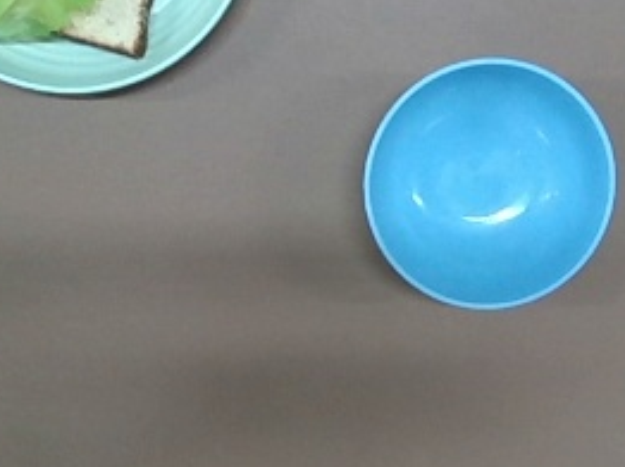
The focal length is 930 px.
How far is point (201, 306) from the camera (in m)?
0.546
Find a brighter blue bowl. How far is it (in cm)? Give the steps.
Position in the image: (492, 165)
Edges: (490, 58), (490, 308)
Size in pixels = 308 - 58 = 250 px
Actual size ≈ 13.5 cm
Distance from the camera = focal length * actual size / size in pixels = 930 * 13.5 / 250 = 50.2 cm
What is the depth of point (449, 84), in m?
0.499
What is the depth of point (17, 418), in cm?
54.9
